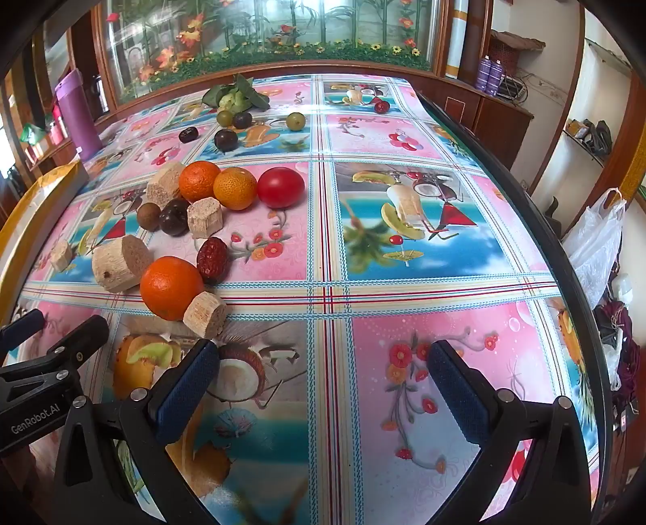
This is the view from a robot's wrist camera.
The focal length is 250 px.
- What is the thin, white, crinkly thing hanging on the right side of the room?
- A plastic bag
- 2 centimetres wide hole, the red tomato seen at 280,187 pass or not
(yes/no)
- No.
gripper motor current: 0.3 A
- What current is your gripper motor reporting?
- My gripper motor is reporting 0.3 A.
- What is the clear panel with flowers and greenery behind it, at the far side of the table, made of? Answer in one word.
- Glass
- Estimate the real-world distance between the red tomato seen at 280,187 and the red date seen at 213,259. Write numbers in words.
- Seven centimetres.
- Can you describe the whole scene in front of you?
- I see a table with a colourful, tropical-patterned covering, and my gripper reaches in from the bottom of the view. Small round fruits, pale chunky blocks and a bit of green are scattered on its left and far parts. Around it are a tray, a tall purple container, a decorated glass panel and some shelves.
